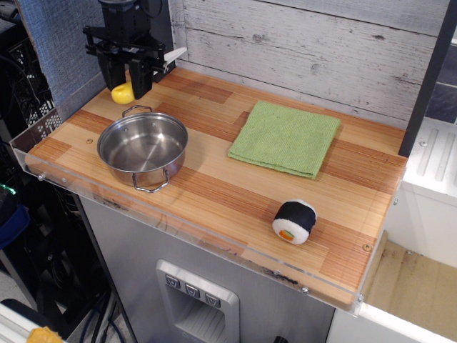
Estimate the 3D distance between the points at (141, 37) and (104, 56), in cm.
4.7
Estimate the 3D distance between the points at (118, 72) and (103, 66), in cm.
2.4
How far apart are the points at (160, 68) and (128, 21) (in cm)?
5.6
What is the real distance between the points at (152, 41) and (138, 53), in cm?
2.1
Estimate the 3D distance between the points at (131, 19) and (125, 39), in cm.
2.1
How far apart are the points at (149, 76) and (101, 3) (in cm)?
9.7
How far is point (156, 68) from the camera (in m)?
0.467
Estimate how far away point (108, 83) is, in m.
0.501
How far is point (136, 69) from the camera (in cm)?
46.7
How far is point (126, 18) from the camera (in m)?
0.439
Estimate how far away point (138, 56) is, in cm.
46.5
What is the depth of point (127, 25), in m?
0.444
